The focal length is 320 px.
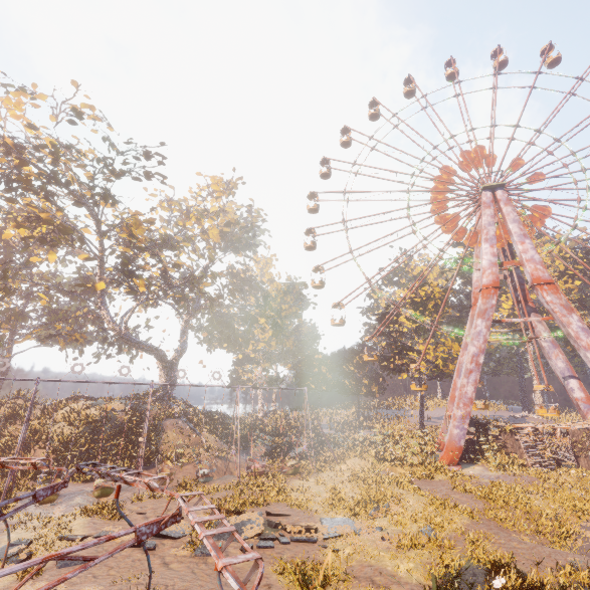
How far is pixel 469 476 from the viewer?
2129 cm

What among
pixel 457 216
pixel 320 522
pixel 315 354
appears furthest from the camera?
pixel 315 354

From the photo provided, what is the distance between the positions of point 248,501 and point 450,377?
126 feet

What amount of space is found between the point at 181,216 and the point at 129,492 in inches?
1074

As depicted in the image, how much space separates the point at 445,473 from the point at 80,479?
23.9 metres

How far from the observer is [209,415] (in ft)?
115

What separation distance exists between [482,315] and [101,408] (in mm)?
35243

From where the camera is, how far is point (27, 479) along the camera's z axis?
20143mm

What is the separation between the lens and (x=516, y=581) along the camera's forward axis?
896 centimetres

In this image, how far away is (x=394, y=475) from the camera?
21309mm

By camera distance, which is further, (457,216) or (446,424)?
(457,216)

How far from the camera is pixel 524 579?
8.97 metres

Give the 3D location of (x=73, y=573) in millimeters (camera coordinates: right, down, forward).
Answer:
(-2005, 2531, 3001)

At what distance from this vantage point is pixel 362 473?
2149 centimetres

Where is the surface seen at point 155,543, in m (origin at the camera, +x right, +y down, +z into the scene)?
(-5.16, 9.20, 12.13)

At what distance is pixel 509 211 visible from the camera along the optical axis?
32150mm

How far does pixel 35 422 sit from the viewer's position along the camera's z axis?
2582 centimetres

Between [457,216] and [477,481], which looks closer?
[477,481]

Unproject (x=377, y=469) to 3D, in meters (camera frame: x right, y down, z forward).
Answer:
(5.60, 11.83, 21.70)

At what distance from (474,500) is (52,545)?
770 inches

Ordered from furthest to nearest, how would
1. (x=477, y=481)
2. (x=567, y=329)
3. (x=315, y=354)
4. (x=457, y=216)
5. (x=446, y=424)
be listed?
(x=315, y=354) → (x=457, y=216) → (x=446, y=424) → (x=567, y=329) → (x=477, y=481)

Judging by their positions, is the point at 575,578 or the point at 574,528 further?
the point at 574,528

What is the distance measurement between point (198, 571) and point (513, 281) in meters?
37.5
